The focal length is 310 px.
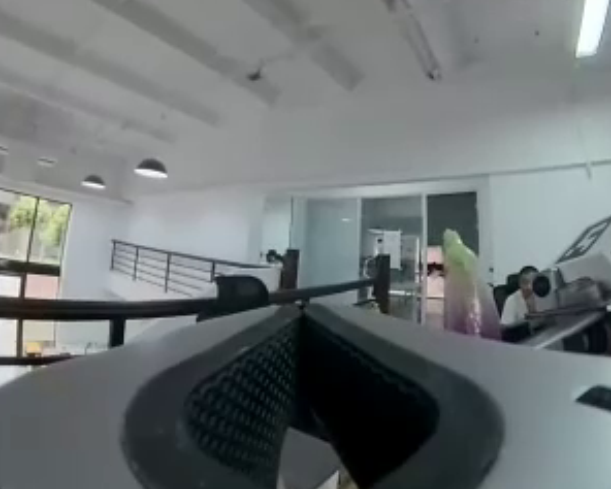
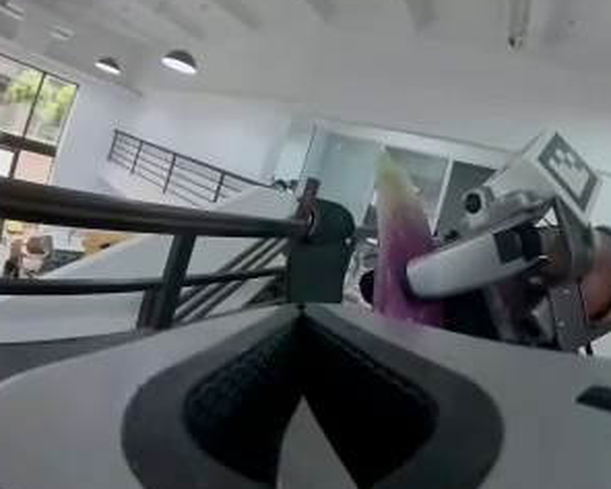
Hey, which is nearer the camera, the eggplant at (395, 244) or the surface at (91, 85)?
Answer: The eggplant at (395, 244)
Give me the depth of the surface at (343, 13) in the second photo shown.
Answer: 3.42 metres
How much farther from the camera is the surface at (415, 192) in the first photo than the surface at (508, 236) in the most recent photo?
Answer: 4.81 metres
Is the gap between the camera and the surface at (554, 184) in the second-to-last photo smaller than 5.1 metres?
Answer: Yes
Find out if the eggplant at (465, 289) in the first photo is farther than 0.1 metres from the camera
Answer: Yes
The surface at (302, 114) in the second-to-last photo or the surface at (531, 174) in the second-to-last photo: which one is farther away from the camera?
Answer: The surface at (302, 114) in the second-to-last photo
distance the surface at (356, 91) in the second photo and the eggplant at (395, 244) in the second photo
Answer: 3.90 metres
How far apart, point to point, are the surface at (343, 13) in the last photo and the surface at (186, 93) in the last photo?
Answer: 3.51 metres
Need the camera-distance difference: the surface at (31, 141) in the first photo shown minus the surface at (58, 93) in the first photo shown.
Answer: 0.82 metres
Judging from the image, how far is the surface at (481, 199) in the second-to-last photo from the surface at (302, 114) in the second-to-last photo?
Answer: 3.03 metres
